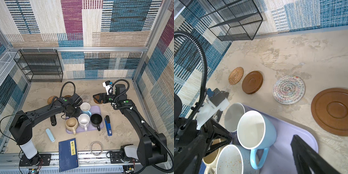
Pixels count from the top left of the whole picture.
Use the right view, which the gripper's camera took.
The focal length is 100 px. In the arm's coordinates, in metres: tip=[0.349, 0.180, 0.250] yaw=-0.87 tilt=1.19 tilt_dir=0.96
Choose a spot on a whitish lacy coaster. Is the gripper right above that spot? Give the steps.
Whitish lacy coaster: pixel (288, 89)
Going straight down, the gripper lands at: (297, 155)
Offset right in the image ≈ 0.027 m (as if seen from straight overhead; perspective puts the point's pixel left of the landing spot)
Offset up in the image ≈ 0.175 m
Image right, in the arm's axes = (cos(yaw), sin(yaw)) = (cos(-0.87), sin(-0.87)) = (0.645, -0.764)
Image up, in the arm's axes = (-sin(yaw), cos(yaw)) = (0.764, 0.645)
Move = offset right · image right + offset up · image up = 0.027 · (0.645, -0.764) + 0.175 · (0.764, 0.645) = (0.151, 0.092) m
New position = tip + move = (0.349, 0.180) + (0.151, 0.092) = (0.500, 0.272) m
Distance to move = √(0.151² + 0.092²) = 0.177 m
Lined up (within 0.02 m)? 0.177 ≥ 0.02, so no
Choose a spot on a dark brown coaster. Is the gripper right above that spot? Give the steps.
Dark brown coaster: pixel (252, 82)
Going straight down, the gripper lands at: (297, 155)
Offset right in the image ≈ -0.115 m
Offset up in the image ≈ 0.268 m
Image right, in the arm's axes = (cos(yaw), sin(yaw)) = (cos(-0.87), sin(-0.87)) = (0.645, -0.764)
Image up, in the arm's axes = (-sin(yaw), cos(yaw)) = (0.764, 0.645)
Move = offset right · image right + offset up · image up = -0.115 · (0.645, -0.764) + 0.268 · (0.764, 0.645) = (0.131, 0.261) m
New position = tip + move = (0.349, 0.180) + (0.131, 0.261) = (0.480, 0.441) m
Distance to move = √(0.131² + 0.261²) = 0.292 m
Lined up (within 0.02 m)? 0.292 ≥ 0.02, so no
